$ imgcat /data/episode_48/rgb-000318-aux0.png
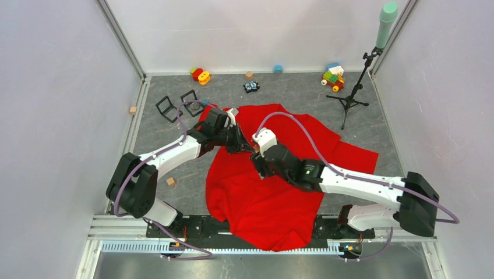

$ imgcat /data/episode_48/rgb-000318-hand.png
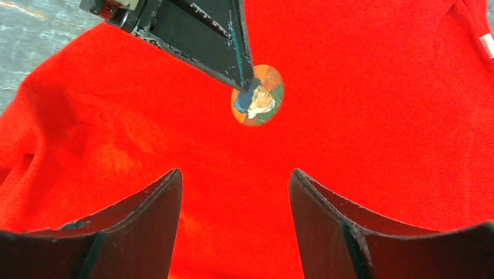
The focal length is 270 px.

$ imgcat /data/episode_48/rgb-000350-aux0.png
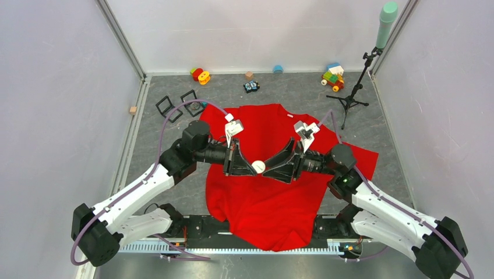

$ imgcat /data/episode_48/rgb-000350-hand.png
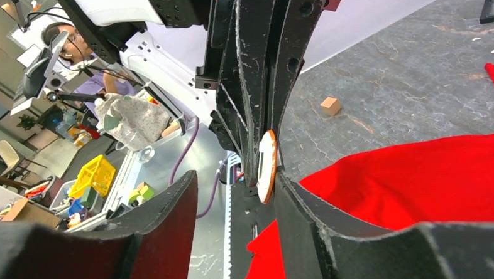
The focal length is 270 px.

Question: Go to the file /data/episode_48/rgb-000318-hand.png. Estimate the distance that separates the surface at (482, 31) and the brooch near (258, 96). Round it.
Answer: That's roughly 29 centimeters.

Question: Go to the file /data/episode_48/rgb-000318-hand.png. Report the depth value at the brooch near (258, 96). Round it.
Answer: Estimated at 18 centimeters.

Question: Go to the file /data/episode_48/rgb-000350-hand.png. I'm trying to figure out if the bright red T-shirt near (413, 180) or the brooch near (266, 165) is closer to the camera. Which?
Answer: I'd say the brooch.

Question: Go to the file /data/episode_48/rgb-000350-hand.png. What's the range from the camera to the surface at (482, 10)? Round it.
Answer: It's roughly 51 centimeters from the lens.

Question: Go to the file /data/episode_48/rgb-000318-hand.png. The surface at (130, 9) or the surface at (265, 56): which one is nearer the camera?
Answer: The surface at (130, 9) is closer to the camera.

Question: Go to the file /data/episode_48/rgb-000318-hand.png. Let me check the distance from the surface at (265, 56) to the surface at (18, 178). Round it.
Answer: My estimate is 26 centimeters.

